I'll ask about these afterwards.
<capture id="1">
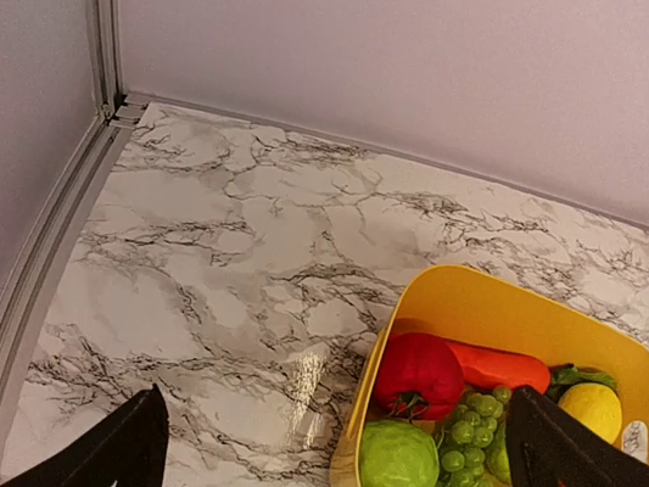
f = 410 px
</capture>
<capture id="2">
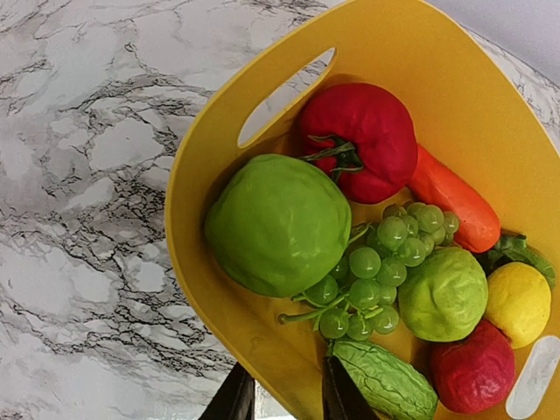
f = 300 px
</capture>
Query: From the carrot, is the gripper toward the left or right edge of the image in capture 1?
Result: left
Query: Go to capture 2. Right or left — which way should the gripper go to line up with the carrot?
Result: right
